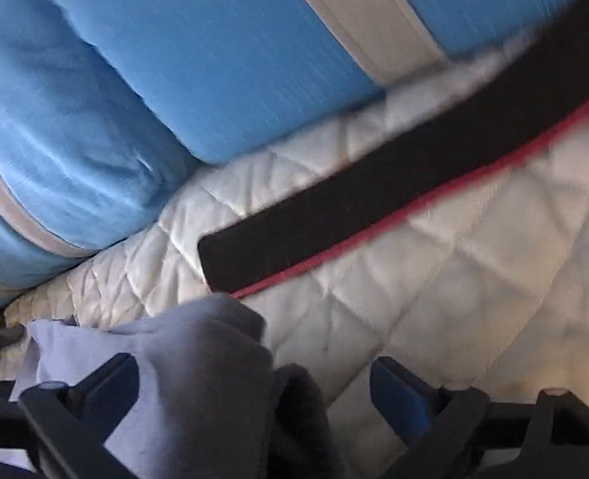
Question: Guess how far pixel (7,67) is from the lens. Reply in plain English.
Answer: Maybe 0.315 metres.

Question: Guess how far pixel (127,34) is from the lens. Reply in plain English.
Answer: Maybe 0.267 metres.

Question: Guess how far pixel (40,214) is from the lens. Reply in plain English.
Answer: Maybe 0.397 metres.

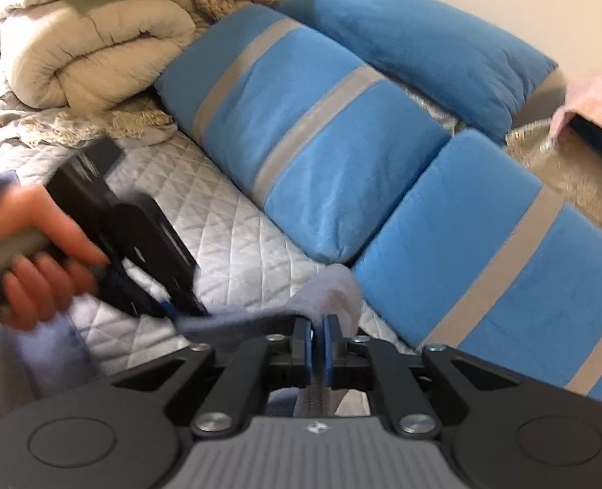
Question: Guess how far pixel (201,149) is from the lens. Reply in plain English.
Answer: Maybe 0.702 metres.

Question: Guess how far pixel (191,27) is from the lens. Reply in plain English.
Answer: Maybe 0.653 metres.

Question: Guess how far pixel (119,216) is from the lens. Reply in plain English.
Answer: Maybe 0.211 metres.

